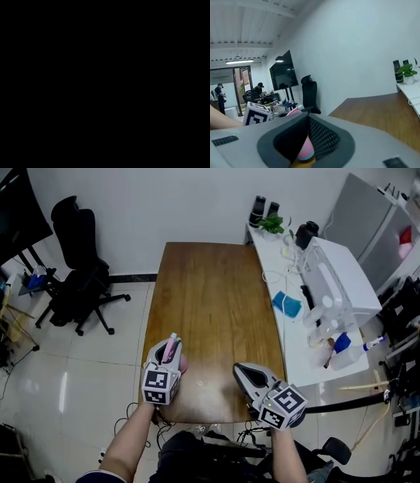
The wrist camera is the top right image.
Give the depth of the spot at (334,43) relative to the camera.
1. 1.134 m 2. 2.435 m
1
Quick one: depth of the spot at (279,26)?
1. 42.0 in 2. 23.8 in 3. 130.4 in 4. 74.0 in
4
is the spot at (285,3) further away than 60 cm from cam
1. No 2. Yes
2
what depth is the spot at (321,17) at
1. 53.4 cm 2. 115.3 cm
2
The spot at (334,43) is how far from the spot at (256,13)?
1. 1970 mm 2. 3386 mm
1
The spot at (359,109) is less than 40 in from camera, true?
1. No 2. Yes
2
